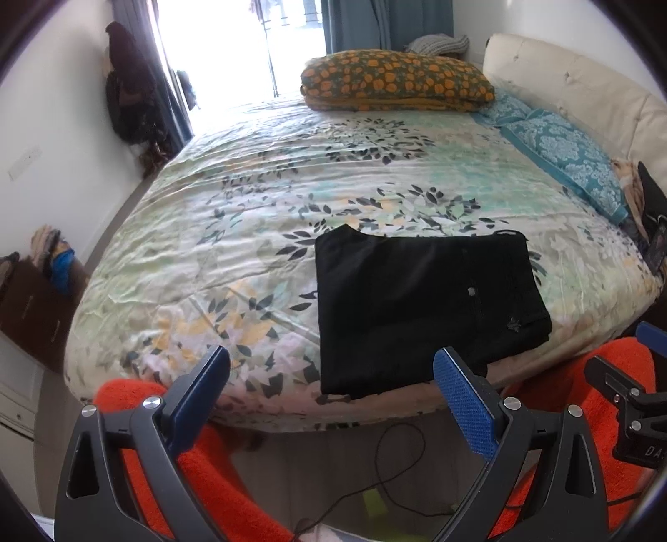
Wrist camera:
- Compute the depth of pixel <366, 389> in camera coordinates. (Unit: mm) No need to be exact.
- 260 millimeters
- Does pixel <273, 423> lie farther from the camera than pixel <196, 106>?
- No
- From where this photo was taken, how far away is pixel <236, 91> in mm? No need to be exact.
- 2453 millimeters
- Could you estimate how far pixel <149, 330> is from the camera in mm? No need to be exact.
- 366 millimeters
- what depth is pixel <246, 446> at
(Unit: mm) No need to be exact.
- 591 millimeters
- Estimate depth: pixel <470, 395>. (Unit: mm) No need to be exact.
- 73 millimeters
